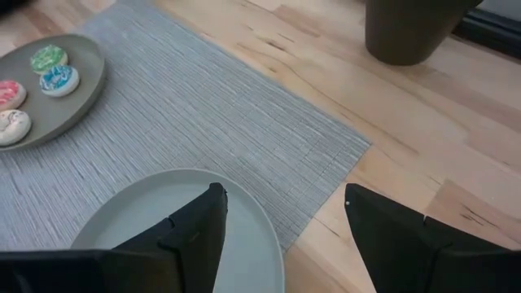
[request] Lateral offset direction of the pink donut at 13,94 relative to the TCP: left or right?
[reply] Left.
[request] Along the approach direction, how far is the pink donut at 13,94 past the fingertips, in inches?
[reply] Roughly 10.2 in.
